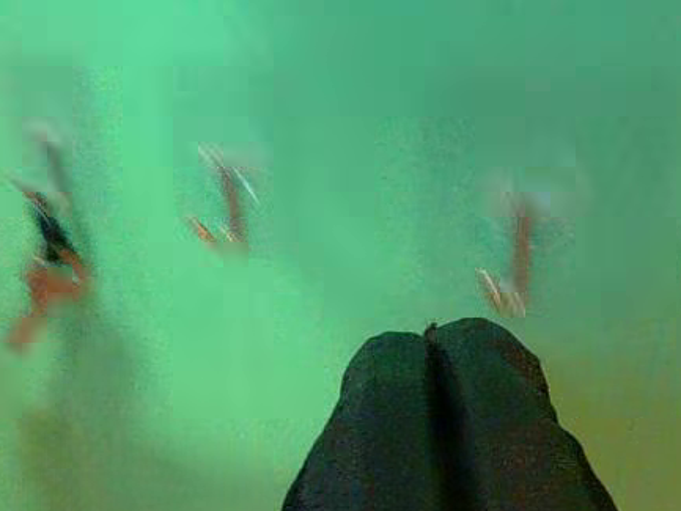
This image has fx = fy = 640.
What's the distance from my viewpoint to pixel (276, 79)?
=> 15 cm
